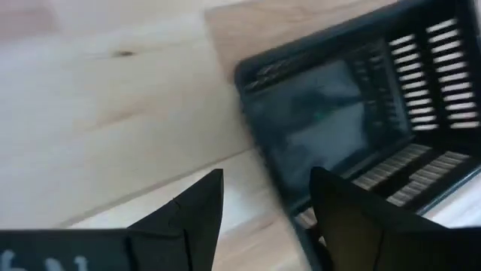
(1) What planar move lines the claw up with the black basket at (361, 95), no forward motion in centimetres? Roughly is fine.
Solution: right 9, up 2
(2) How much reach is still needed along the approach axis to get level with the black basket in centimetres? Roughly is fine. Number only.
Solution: 10
